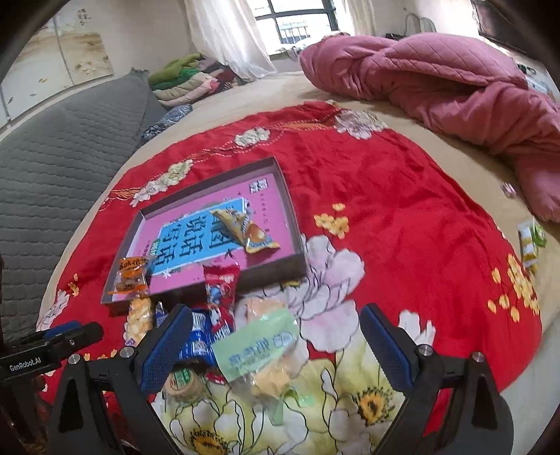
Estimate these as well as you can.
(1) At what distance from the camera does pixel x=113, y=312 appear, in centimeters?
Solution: Around 24.5 centimeters.
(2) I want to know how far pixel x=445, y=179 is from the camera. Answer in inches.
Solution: Close to 9.9 inches.
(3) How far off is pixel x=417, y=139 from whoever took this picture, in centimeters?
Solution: I'd say 36.9 centimeters.
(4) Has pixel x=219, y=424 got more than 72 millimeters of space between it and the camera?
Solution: Yes.
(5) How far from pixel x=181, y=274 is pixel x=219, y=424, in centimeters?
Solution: It's about 19.4 centimeters.
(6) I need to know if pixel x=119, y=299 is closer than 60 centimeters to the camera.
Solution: Yes.
